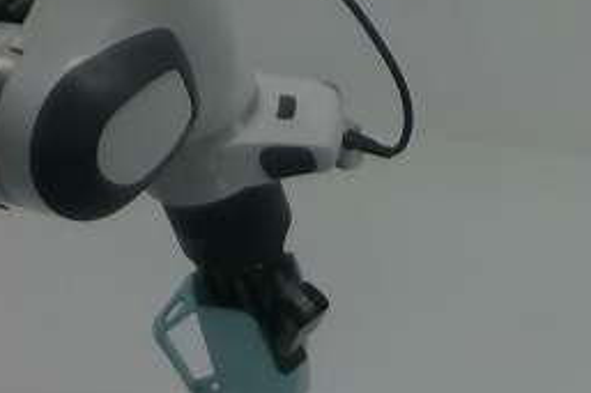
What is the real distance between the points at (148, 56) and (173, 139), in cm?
4.7
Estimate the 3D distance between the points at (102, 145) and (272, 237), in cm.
18.6
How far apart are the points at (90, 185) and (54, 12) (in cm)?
9.0
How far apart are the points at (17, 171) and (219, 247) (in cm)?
18.0
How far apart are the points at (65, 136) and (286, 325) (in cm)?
25.0
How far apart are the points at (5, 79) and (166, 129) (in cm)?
8.5
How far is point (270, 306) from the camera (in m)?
0.916
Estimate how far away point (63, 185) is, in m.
0.699
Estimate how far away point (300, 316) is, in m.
0.871
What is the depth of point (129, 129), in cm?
71.0
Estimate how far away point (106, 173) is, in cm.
70.6
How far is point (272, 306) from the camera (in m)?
0.916
